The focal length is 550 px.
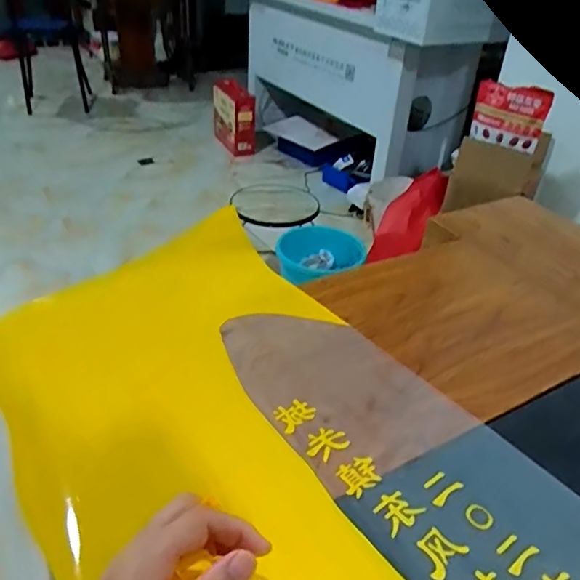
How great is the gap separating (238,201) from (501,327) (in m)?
1.296

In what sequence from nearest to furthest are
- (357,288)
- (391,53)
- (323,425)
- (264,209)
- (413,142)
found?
(323,425)
(357,288)
(264,209)
(391,53)
(413,142)

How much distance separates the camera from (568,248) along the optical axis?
2.466 feet

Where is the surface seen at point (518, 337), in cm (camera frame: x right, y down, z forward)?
(24.5, 5.1, 58.4)

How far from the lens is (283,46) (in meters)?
2.641

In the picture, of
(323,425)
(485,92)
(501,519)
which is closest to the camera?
(501,519)

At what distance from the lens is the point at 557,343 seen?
57.7 cm

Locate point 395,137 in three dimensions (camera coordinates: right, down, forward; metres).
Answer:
(0.432, -0.625, 2.226)

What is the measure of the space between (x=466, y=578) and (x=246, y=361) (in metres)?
0.257

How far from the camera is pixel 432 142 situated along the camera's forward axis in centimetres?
237.7

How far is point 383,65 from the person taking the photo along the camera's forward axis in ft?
6.897

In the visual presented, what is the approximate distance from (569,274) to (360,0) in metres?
1.990

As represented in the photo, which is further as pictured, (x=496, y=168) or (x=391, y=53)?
(x=391, y=53)

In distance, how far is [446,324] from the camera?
590mm

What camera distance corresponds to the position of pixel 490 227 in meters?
0.791

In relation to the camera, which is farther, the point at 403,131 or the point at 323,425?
the point at 403,131

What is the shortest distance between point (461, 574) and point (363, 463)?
0.335 ft

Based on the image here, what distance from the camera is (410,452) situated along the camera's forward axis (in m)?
0.443

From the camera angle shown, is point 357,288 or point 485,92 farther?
point 485,92

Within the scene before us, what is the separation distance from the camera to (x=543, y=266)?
2.323 feet

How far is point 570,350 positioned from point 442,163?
202.6 cm

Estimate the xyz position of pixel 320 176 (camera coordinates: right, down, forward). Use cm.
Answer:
(15.1, -56.5, 272.5)

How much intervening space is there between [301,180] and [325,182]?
0.129 m
